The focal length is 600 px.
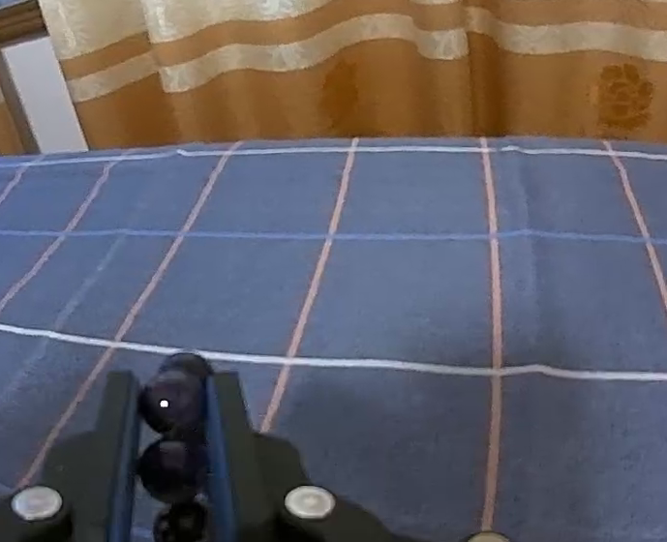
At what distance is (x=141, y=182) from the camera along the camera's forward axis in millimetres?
398

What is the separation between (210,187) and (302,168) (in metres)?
0.062

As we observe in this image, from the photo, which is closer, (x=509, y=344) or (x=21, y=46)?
(x=509, y=344)

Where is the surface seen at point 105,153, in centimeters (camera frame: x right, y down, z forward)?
(-18.2, -9.6, 44.7)

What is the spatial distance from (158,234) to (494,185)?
207 millimetres

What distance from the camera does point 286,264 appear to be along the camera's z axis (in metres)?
0.314

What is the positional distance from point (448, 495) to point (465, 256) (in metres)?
0.134

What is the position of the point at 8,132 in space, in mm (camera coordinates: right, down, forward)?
(-541, -238, 874)

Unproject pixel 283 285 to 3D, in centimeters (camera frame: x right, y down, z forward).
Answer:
(-2.5, 0.7, 30.0)

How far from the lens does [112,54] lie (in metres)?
0.744

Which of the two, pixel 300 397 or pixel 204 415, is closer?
pixel 204 415

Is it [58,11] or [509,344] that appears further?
[58,11]

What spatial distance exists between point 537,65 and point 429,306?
0.501 meters

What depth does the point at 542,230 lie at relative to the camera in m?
0.309

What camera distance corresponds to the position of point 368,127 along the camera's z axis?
0.794m

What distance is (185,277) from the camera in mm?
314

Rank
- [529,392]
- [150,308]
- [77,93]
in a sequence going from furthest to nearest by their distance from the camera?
[77,93] → [150,308] → [529,392]

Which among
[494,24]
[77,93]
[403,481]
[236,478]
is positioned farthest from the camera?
[77,93]

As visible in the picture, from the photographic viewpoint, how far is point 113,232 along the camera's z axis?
0.356 m

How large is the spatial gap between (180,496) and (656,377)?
0.672ft

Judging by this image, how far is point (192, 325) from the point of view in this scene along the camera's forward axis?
0.926 ft

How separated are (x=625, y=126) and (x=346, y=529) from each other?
71.1 cm

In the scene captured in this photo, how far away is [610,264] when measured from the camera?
28.1 cm
